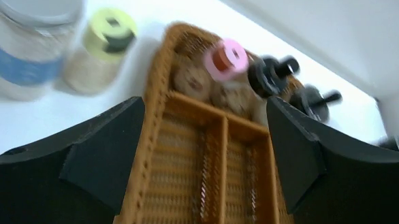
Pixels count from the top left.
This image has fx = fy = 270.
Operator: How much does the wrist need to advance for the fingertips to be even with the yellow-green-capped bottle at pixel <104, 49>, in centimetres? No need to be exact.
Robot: Roughly 10 cm.
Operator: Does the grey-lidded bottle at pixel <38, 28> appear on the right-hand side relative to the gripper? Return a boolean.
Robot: False
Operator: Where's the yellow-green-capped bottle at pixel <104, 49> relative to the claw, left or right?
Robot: Left.
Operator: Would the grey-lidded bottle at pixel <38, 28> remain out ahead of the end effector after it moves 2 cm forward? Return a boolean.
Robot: True
